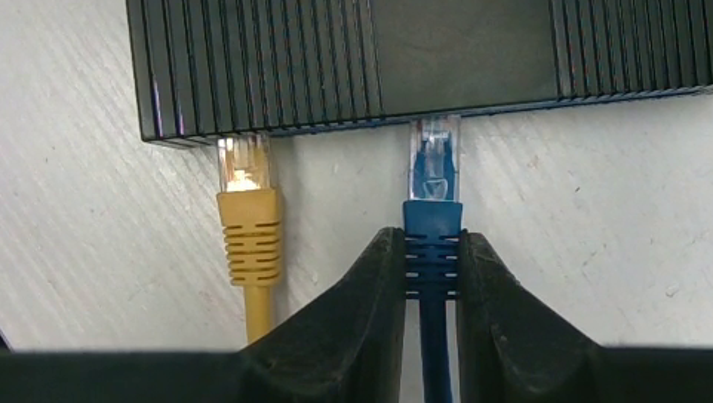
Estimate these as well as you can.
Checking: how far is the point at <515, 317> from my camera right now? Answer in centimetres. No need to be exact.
Roughly 9 centimetres
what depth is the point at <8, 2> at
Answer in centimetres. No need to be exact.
Roughly 17 centimetres
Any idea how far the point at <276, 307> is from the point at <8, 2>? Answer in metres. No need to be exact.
Roughly 0.10 metres
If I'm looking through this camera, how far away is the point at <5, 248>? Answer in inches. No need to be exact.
Roughly 7 inches
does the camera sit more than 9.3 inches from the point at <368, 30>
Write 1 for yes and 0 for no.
0
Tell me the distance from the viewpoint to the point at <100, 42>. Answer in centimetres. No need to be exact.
Roughly 16 centimetres
